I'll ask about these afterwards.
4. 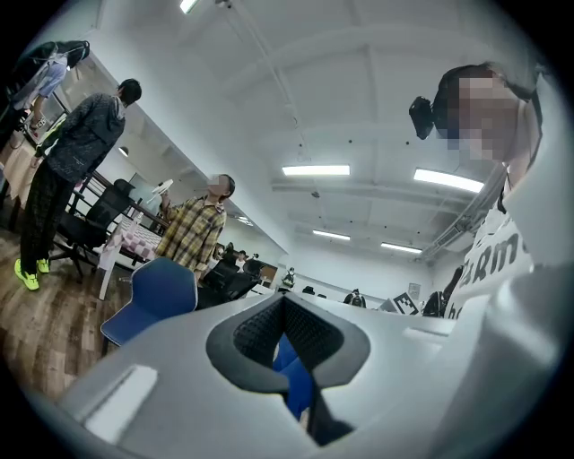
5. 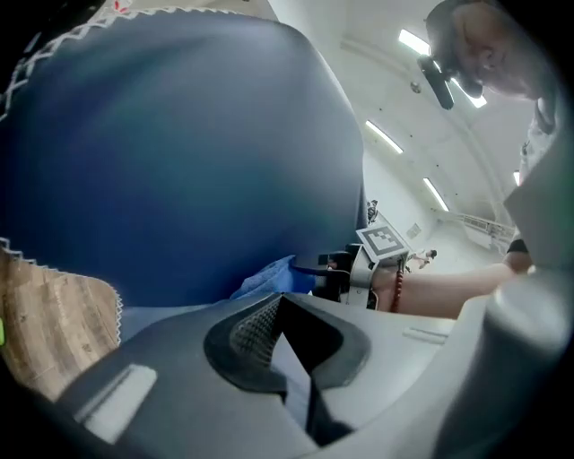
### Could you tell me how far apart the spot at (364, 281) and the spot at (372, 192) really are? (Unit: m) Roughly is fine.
5.2 m

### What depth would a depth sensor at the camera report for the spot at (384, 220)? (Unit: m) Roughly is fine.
4.3 m

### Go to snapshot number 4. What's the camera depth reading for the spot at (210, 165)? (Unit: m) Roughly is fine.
2.4 m

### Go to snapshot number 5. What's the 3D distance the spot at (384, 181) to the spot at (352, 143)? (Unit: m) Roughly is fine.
5.2 m

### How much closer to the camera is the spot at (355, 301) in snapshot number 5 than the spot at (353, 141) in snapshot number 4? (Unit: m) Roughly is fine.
2.1 m

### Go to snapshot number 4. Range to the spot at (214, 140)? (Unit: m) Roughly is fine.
2.4 m

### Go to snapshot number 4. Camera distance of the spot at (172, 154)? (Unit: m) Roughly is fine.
4.6 m

